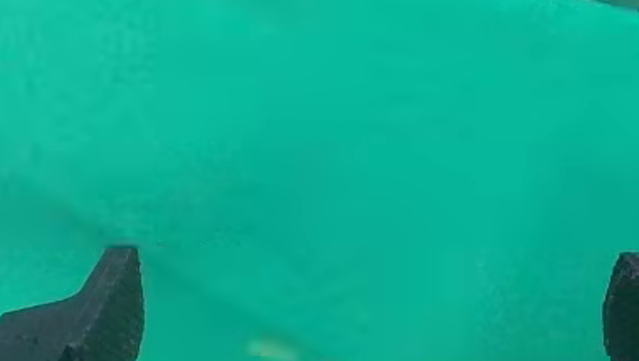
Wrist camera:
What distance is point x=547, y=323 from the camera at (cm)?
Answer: 52.4 centimeters
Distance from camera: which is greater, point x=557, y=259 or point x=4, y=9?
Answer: point x=4, y=9
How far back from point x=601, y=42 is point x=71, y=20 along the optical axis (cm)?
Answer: 30.5 centimeters
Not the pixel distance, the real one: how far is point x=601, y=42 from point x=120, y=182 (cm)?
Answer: 47.5 centimeters
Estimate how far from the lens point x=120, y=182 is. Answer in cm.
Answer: 75.9 centimeters
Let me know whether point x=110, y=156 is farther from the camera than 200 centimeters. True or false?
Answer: false
